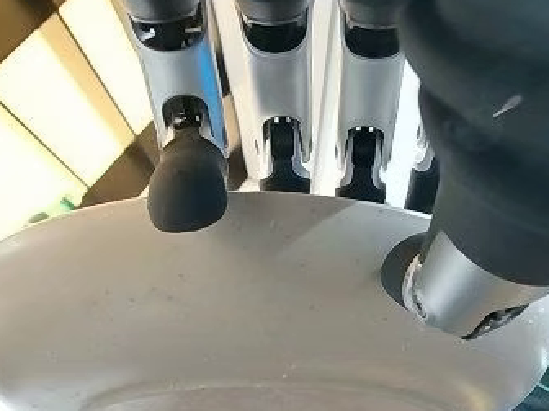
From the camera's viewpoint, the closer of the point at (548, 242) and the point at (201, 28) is the point at (548, 242).
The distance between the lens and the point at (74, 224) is 13.6 centimeters.
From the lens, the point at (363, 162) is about 14.7 centimeters away.
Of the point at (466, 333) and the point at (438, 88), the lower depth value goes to the point at (438, 88).
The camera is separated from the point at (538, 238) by 6.8 centimeters.
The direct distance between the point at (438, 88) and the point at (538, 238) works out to 2.5 centimeters.
